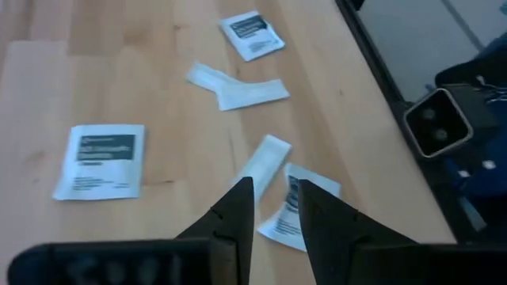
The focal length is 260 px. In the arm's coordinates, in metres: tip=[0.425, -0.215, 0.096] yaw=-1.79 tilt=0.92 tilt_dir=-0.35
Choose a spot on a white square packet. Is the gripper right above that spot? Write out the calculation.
White square packet: pixel (284, 224)
Spot straight below the gripper: (252, 230)
Error right in the image ≈ 0.021 m
Error up in the image ≈ 0.005 m
Image right, in the arm's axes = (cos(yaw), sin(yaw)) = (cos(-1.79), sin(-1.79)) = (-0.217, -0.976)
Image up, in the arm's axes = (-sin(yaw), cos(yaw)) = (0.976, -0.217)
Move = error right * image right + error up * image up = 0.021 * (-0.217, -0.976) + 0.005 * (0.976, -0.217) = (0.000, -0.022) m
Target = tip + move = (0.425, -0.215) + (0.000, -0.022) = (0.425, -0.237) m
Distance to move = sqrt(0.000^2 + (-0.022)^2) = 0.022 m
Lined up (within 0.02 m)? 0.022 >= 0.02, so no
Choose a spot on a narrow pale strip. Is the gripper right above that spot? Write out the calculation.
Narrow pale strip: pixel (264, 161)
Spot straight below the gripper: (252, 230)
Error right in the image ≈ 0.007 m
Error up in the image ≈ 0.050 m
Image right, in the arm's axes = (cos(yaw), sin(yaw)) = (cos(-1.79), sin(-1.79)) = (-0.217, -0.976)
Image up, in the arm's axes = (-sin(yaw), cos(yaw)) = (0.976, -0.217)
Move = error right * image right + error up * image up = 0.007 * (-0.217, -0.976) + 0.050 * (0.976, -0.217) = (0.047, -0.018) m
Target = tip + move = (0.425, -0.215) + (0.047, -0.018) = (0.472, -0.233) m
Distance to move = sqrt(0.047^2 + (-0.018)^2) = 0.050 m
Lined up (within 0.02 m)? 0.050 >= 0.02, so no
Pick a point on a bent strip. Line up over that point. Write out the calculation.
Bent strip: pixel (236, 87)
Spot straight below the gripper: (252, 230)
Error right in the image ≈ -0.017 m
Error up in the image ≈ 0.118 m
Image right, in the arm's axes = (cos(yaw), sin(yaw)) = (cos(-1.79), sin(-1.79)) = (-0.217, -0.976)
Image up, in the arm's axes = (-sin(yaw), cos(yaw)) = (0.976, -0.217)
Move = error right * image right + error up * image up = -0.017 * (-0.217, -0.976) + 0.118 * (0.976, -0.217) = (0.119, -0.009) m
Target = tip + move = (0.425, -0.215) + (0.119, -0.009) = (0.544, -0.224) m
Distance to move = sqrt(0.119^2 + (-0.009)^2) = 0.119 m
Lined up before moving (within 0.02 m)? 0.119 >= 0.02, so no
